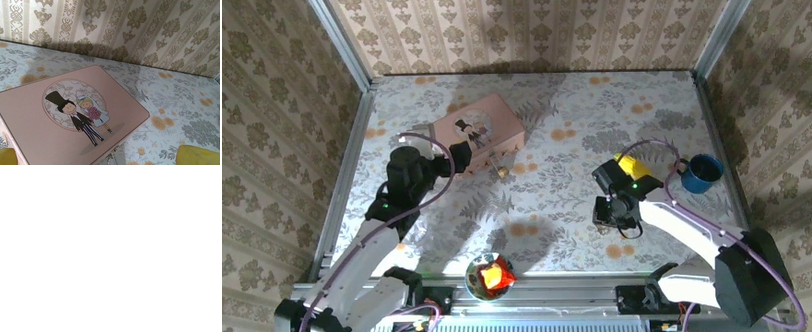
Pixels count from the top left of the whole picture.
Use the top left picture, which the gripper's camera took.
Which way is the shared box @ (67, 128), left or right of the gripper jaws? Left.
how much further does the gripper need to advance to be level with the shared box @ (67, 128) 0.131 m.
